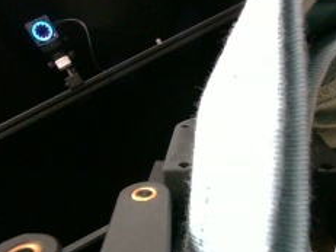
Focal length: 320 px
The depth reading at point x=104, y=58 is 41.9 inches.
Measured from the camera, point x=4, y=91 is 40.0 inches away.
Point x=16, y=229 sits 43.1 inches from the camera.
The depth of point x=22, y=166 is 41.3 inches.
